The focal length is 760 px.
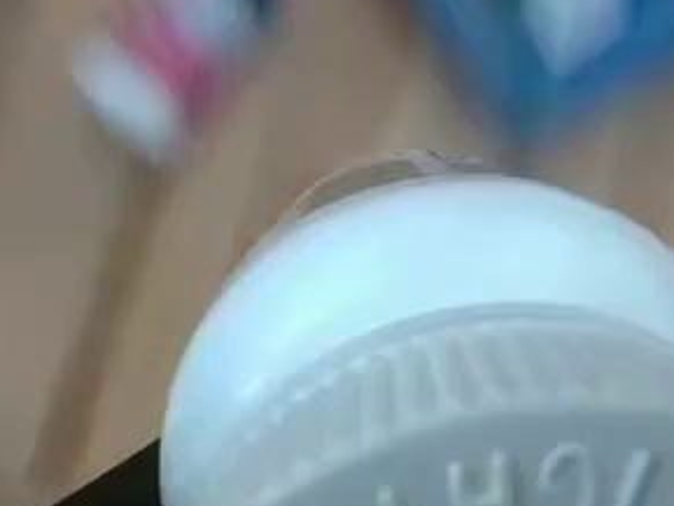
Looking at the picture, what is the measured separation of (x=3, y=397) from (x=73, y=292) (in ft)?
0.158

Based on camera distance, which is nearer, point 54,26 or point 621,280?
point 621,280

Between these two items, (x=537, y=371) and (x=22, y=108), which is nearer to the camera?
(x=537, y=371)

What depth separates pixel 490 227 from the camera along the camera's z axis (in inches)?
3.03

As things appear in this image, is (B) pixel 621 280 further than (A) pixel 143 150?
No

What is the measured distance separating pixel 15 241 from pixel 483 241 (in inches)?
10.15

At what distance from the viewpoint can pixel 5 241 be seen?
294mm

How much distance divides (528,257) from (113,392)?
252mm

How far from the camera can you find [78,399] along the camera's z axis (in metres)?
0.295

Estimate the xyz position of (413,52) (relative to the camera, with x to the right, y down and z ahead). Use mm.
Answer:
(32, -82, 317)

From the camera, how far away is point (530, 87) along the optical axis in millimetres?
280

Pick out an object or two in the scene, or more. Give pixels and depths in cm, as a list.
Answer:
- white bottle [488,425]: 4.8 cm

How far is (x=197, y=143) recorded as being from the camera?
0.304m

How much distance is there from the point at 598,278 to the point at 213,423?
42 mm

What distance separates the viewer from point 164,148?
0.903 ft

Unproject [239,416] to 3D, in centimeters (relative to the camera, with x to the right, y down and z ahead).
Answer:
(-1.0, 1.6, 7.4)

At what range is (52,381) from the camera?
294mm

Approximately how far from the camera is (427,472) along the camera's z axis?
1.91 inches
